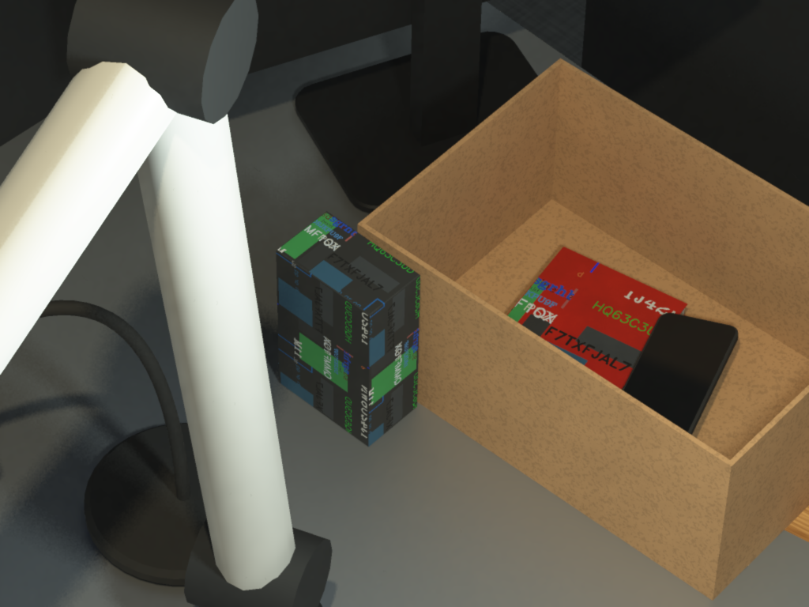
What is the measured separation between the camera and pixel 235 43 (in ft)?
6.314

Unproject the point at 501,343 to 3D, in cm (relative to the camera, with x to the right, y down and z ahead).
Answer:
(7.7, 3.2, 259.6)

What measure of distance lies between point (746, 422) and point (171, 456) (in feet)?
1.580

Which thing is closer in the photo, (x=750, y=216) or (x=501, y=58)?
(x=750, y=216)

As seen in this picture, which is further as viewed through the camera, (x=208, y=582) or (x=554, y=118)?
(x=554, y=118)

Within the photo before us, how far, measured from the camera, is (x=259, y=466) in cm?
230.3

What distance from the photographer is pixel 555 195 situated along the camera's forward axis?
2.885 metres

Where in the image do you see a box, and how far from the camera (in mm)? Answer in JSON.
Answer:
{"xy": [348, 328], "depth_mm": 2616}

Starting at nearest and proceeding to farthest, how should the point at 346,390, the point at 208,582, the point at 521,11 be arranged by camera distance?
the point at 208,582 → the point at 346,390 → the point at 521,11

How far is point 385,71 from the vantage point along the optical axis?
2.988 m

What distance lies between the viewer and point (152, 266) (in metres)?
2.836

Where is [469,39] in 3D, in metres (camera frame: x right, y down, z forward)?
(0.057, -0.231, 2.850)

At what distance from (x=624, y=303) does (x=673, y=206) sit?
9.3 centimetres

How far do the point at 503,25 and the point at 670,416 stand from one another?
522 mm

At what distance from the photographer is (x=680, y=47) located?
3505mm

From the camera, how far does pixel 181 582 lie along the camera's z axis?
2.596 m

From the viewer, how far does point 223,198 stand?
6.685 feet

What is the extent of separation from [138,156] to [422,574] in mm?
777
